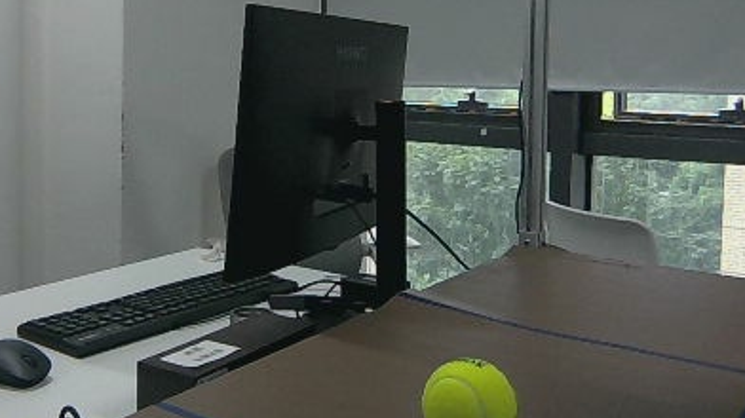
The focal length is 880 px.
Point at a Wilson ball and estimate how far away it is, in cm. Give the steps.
Position in the image: (470, 407)
Endpoints: (422, 405), (515, 405)
Span in the image = 515 - 422 = 93 px
Physical span ≈ 6.7 cm
Depth = focal length * physical span / span in the image = 880 * 6.7 / 93 = 63.4 cm
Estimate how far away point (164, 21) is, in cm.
248.6
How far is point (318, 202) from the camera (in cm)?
116.0
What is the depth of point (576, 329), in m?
0.948
